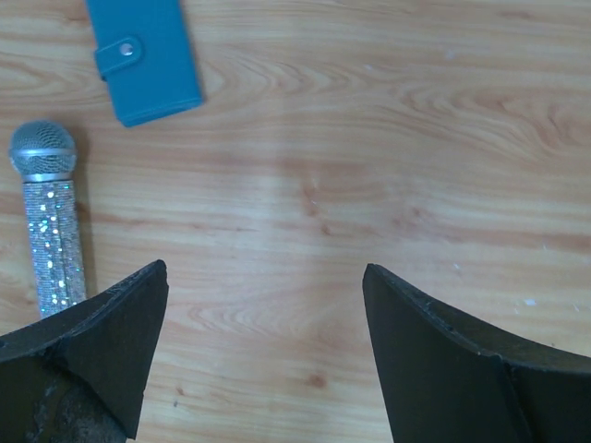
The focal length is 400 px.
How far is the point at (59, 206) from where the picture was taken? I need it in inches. 12.5 inches
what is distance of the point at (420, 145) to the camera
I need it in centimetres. 33.9 centimetres
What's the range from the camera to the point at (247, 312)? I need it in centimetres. 36.2 centimetres
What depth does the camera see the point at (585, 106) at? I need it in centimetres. 33.2 centimetres
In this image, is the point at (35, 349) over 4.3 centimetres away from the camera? Yes
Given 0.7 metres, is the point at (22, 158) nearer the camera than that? Yes
